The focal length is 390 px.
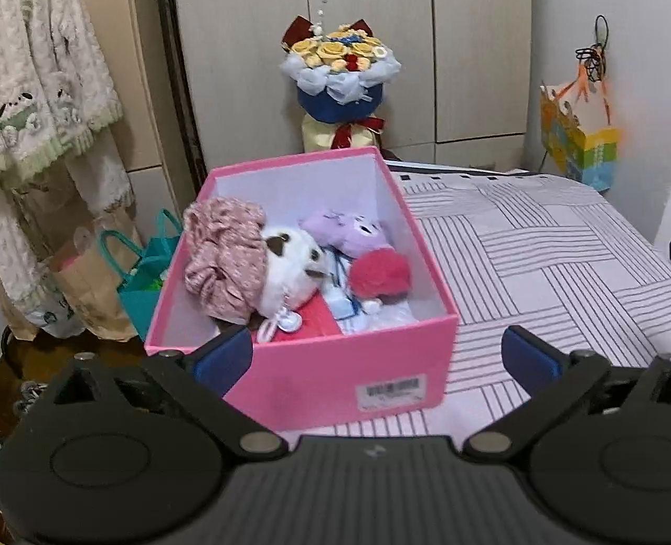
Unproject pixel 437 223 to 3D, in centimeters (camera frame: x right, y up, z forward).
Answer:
(13.8, 6.6, 51.4)

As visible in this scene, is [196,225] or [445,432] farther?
[196,225]

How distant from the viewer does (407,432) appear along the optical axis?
28.8 centimetres

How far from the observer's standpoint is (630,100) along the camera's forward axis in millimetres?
650

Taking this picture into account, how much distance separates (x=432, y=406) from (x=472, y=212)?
0.320 metres

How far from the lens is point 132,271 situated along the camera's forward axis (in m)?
1.058

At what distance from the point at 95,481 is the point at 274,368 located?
201mm

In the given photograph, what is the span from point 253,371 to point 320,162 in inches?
11.36

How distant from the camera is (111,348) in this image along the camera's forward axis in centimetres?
126.1

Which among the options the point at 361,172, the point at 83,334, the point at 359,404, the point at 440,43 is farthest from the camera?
the point at 83,334

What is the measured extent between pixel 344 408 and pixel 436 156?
3.509 feet

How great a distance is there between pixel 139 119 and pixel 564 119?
4.009 feet

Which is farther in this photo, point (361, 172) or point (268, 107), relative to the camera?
point (268, 107)

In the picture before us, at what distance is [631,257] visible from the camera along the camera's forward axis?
16.31 inches

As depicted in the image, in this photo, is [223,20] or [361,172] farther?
[223,20]

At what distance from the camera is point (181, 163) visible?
49.99 inches

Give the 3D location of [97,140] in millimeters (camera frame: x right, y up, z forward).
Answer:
(-743, 382, 991)

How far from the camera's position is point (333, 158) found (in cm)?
45.2

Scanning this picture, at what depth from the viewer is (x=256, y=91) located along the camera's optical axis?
98.1 cm

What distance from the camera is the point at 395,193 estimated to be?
1.220ft

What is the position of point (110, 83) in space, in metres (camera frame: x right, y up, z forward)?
(-0.659, 0.514, 0.887)

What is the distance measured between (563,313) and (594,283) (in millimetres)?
72

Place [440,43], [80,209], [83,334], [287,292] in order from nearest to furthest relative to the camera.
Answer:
1. [287,292]
2. [440,43]
3. [80,209]
4. [83,334]
